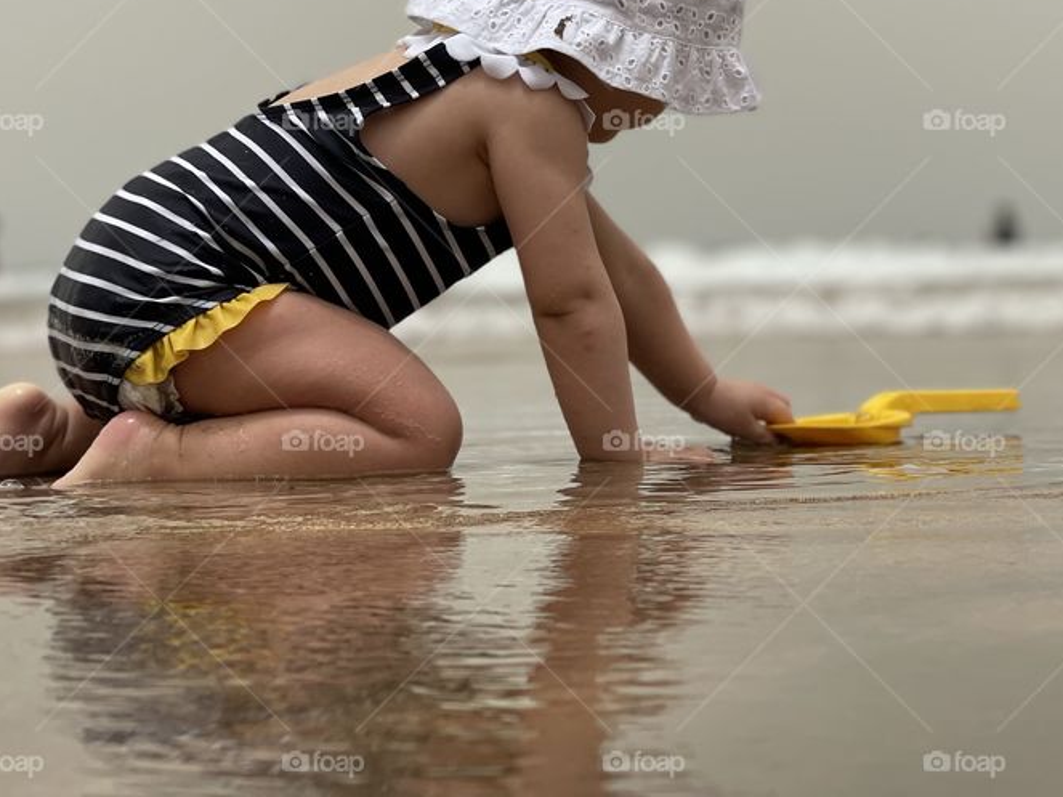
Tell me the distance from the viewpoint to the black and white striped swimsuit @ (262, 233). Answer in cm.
163.7 cm.

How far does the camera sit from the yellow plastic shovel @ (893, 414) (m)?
1.833 m.

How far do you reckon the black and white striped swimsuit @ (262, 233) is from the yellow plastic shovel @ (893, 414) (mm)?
464 mm.

